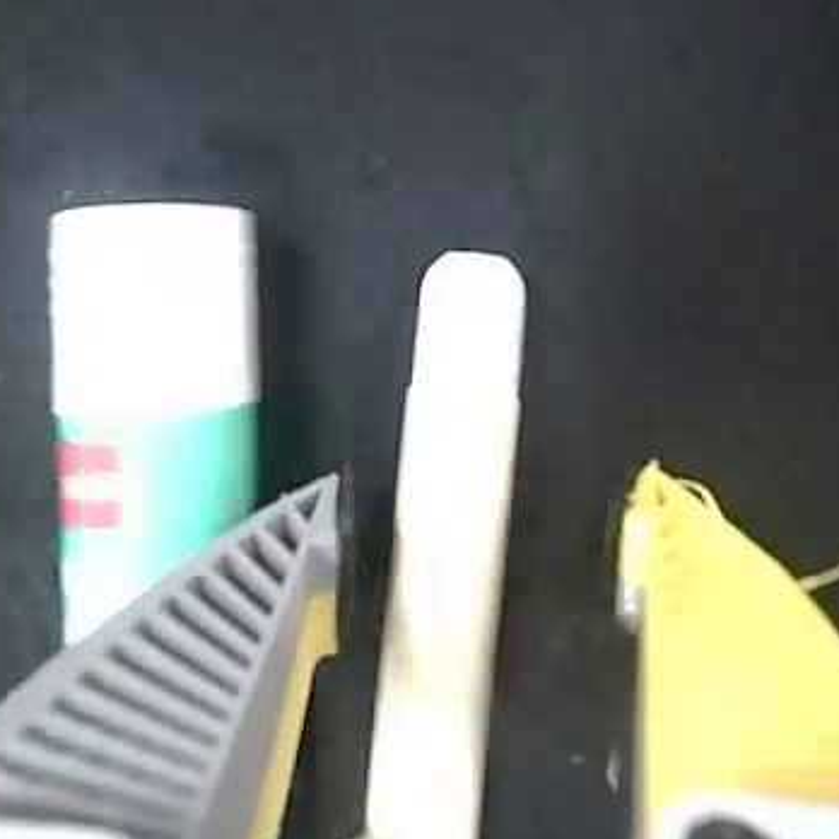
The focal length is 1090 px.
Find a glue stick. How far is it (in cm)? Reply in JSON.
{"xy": [153, 403], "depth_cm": 11.3}
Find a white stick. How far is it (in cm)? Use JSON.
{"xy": [452, 524], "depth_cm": 12.2}
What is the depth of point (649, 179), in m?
0.124
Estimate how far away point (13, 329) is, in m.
0.128
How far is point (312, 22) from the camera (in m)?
0.125
